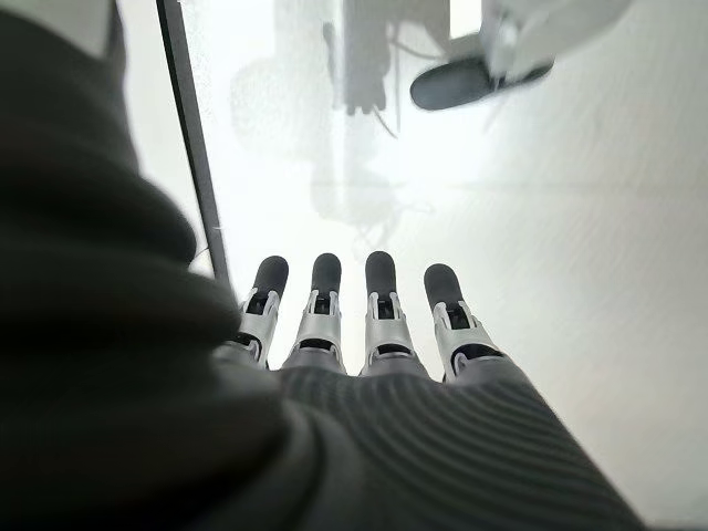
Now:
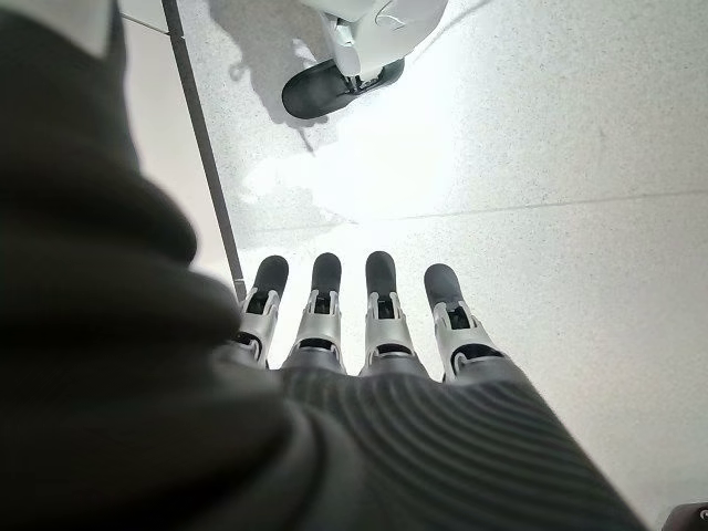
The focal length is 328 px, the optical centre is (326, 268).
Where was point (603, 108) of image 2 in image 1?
[599, 93]
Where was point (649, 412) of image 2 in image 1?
[633, 430]
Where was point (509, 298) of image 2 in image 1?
[485, 287]
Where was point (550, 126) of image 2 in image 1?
[539, 108]
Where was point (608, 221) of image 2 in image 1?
[598, 217]
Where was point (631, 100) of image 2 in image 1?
[631, 86]
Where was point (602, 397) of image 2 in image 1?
[580, 406]
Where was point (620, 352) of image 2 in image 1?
[603, 360]
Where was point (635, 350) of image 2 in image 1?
[620, 360]
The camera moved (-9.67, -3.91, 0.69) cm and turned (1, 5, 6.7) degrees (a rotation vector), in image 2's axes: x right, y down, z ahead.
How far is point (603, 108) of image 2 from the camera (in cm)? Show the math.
Match in image 1: (599, 93)
Lens distortion: small
Without the rotation = (599, 93) rotated by (-1, -5, -6.7) degrees = (532, 84)
Parallax in x = 532 − 603 = -71 px
Pixels from centre = 532 − 326 = 206 px
Depth = (focal length × move right − pixels from centre × move ahead) ÷ parallax = (328 × (-9.67) − 206 × 0.69) ÷ (-71) = (-3171.76 − 142.14) ÷ (-71) = -3313.9 ÷ (-71) = 46.7 cm
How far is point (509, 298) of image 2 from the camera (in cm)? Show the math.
Match in image 1: (485, 287)
Lens distortion: small
Without the rotation = (485, 287) rotated by (-1, -5, -6.7) degrees = (453, 276)
Parallax in x = 453 − 509 = -56 px
Pixels from centre = 453 − 326 = 127 px
Depth = (focal length × move right − pixels from centre × move ahead) ÷ parallax = (328 × (-9.67) − 127 × 0.69) ÷ (-56) = (-3171.76 − 87.63) ÷ (-56) = -3259.39 ÷ (-56) = 58.2 cm
